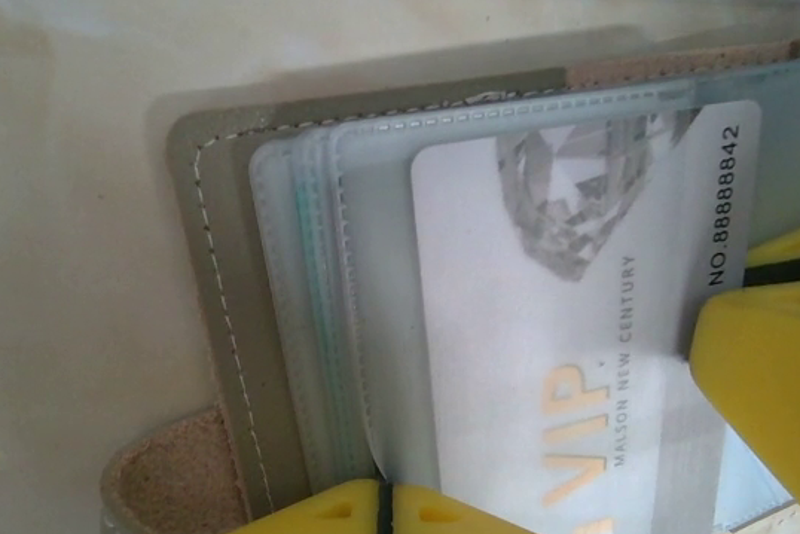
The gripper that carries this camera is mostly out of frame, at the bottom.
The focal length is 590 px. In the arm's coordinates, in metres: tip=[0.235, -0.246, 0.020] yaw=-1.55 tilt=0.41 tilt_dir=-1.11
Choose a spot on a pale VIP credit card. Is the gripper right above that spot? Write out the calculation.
Pale VIP credit card: pixel (577, 243)
Where the gripper would land: (369, 486)
Offset right in the image ≈ 0.030 m
Offset up in the image ≈ 0.042 m
Image right, in the arm's axes = (cos(yaw), sin(yaw)) = (cos(-1.55), sin(-1.55)) = (0.021, -1.000)
Image up, in the arm's axes = (-sin(yaw), cos(yaw)) = (1.000, 0.021)
Move = offset right · image right + offset up · image up = 0.030 · (0.021, -1.000) + 0.042 · (1.000, 0.021) = (0.043, -0.029) m
Goal = tip + move = (0.235, -0.246) + (0.043, -0.029) = (0.278, -0.275) m
Length of the move = √(0.043² + (-0.029)²) = 0.052 m
Lined up (within 0.02 m)? 0.052 ≥ 0.02, so no
